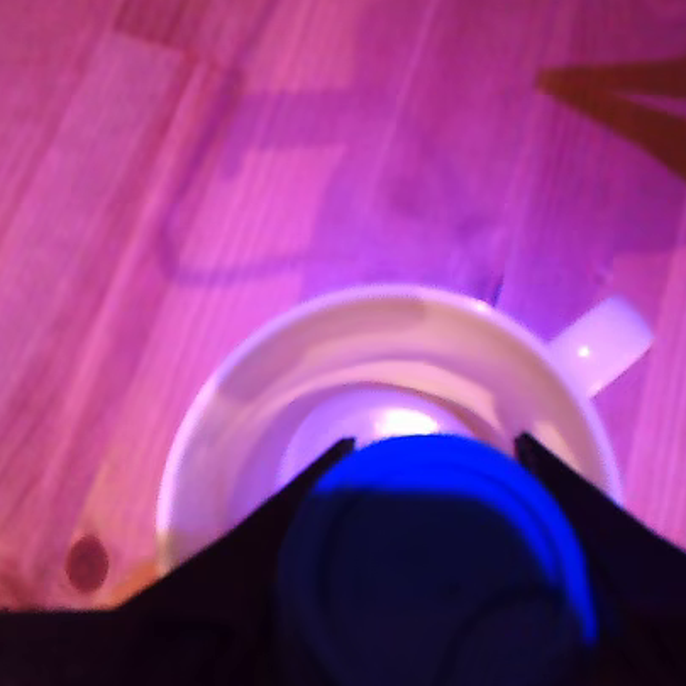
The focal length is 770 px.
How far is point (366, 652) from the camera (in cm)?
7.3
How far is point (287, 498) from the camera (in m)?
0.107
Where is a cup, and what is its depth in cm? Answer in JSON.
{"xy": [375, 361], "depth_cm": 16.3}
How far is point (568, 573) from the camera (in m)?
0.077
